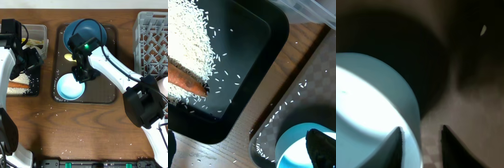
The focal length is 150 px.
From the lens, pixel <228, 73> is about 21.2 centimeters away.
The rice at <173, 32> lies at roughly 18.5 centimeters from the camera.
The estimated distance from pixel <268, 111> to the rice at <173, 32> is 17.7 centimeters.
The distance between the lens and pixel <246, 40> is 20.3 centimeters.
